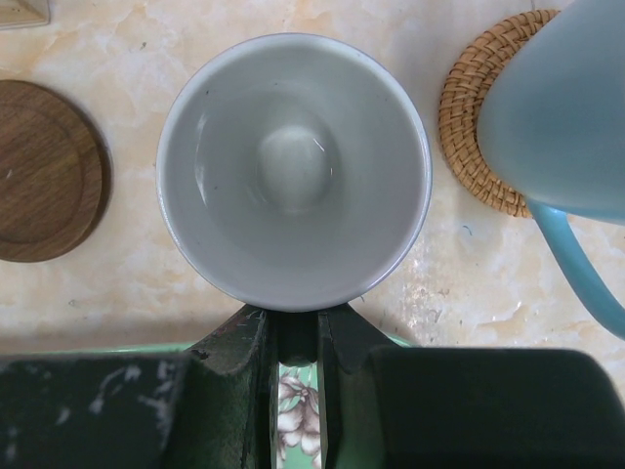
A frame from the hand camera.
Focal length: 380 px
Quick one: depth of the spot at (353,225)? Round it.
12 centimeters
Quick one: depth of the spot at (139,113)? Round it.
19 centimeters
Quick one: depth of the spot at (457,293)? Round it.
20 centimeters
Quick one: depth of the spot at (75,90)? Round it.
19 centimeters
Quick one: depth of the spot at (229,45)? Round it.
19 centimeters
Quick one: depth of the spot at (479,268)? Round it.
20 centimeters
